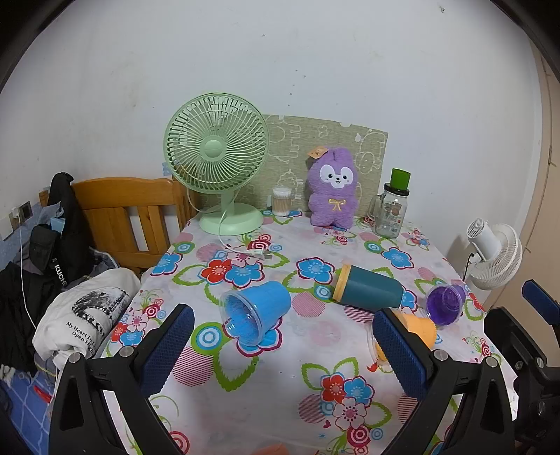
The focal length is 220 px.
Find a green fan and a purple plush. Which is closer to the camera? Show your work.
Green fan: pixel (216, 138), depth ≈ 35.7 cm
Purple plush: pixel (333, 176), depth ≈ 53.0 cm
Depths: 35.7 < 53.0
Closer to the camera: green fan
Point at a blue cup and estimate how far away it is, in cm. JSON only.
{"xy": [259, 300], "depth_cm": 25.3}
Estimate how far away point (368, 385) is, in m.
0.21
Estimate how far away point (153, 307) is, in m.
0.30
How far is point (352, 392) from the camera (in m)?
0.21
